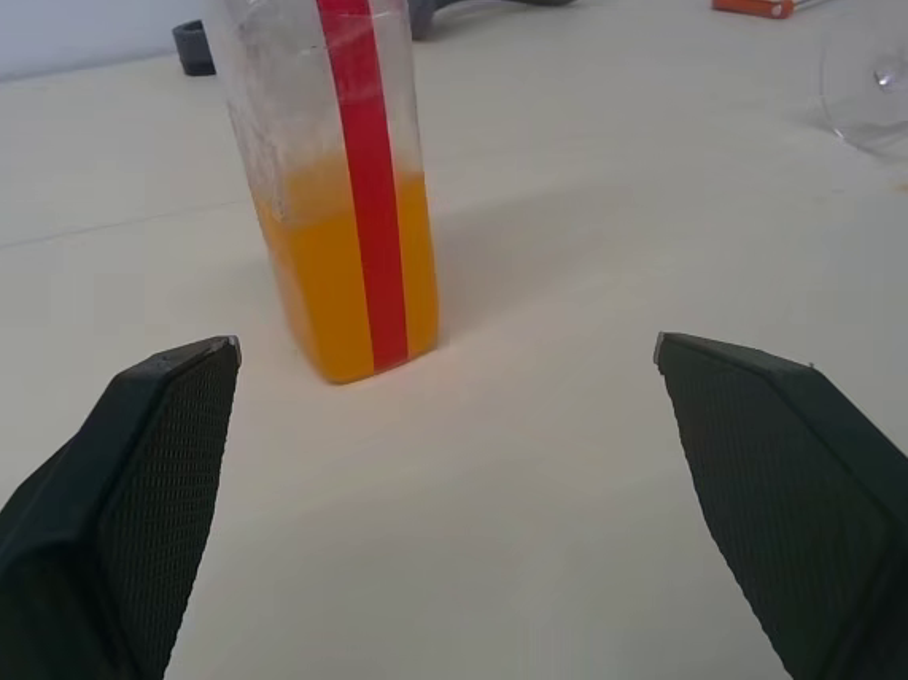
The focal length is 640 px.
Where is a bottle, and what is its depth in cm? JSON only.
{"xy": [306, 21], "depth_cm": 14.6}
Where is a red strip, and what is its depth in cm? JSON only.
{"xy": [379, 242], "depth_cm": 17.7}
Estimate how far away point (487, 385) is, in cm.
19.3
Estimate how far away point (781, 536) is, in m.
0.07
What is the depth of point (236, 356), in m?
0.10
